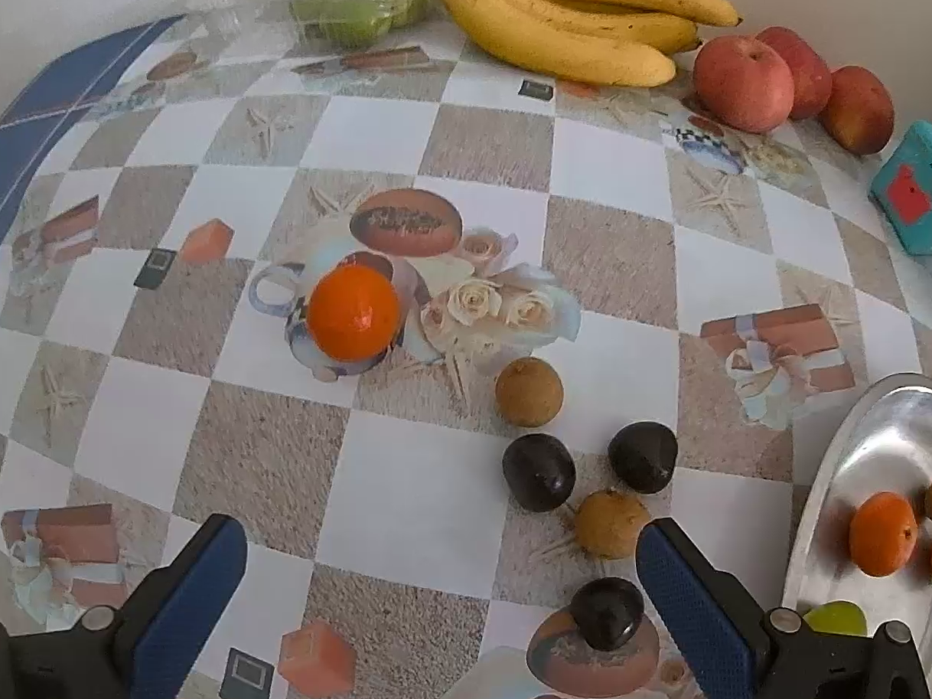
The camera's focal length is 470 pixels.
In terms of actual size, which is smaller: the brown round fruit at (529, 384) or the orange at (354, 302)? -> the brown round fruit
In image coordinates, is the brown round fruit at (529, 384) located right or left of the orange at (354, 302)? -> right
